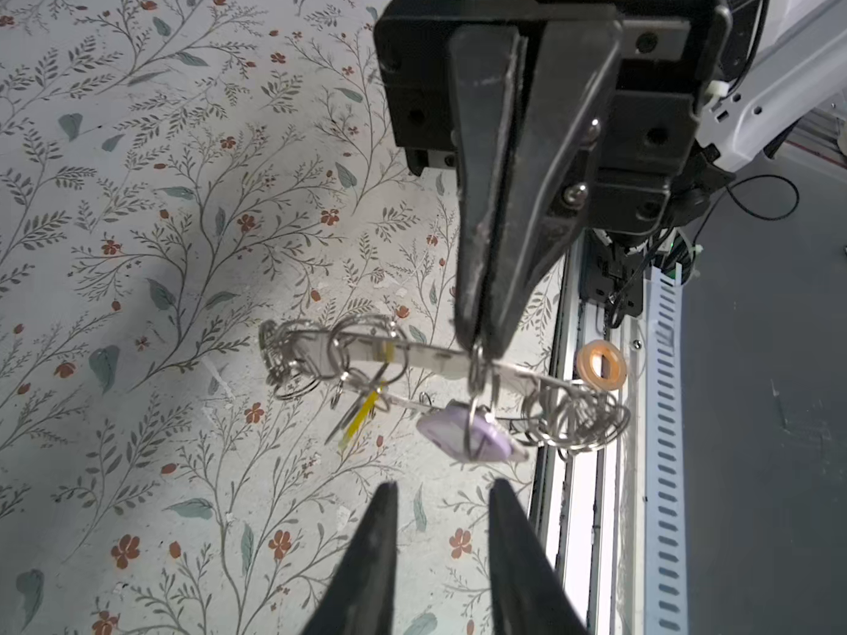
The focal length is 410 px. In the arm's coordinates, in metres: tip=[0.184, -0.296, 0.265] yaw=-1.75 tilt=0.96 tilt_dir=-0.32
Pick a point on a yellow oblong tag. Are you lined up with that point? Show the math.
Yellow oblong tag: at (359, 418)
Going straight down, the gripper lands at: (368, 503)
Gap right in the picture ≈ -0.012 m
Gap up in the picture ≈ 0.056 m
Picture right, in the arm's axes = (cos(yaw), sin(yaw)) = (cos(-1.75), sin(-1.75)) = (-0.178, -0.984)
Picture up, in the arm's axes = (-sin(yaw), cos(yaw)) = (0.984, -0.178)
Move = gap right × picture right + gap up × picture up = -0.012 × (-0.178, -0.984) + 0.056 × (0.984, -0.178) = (0.057, 0.002) m
Goal = tip + move = (0.184, -0.296) + (0.057, 0.002) = (0.241, -0.294) m
Length of the move = √(0.057² + 0.002²) = 0.057 m
Lined up (within 0.02 m)? 0.057 ≥ 0.02, so no
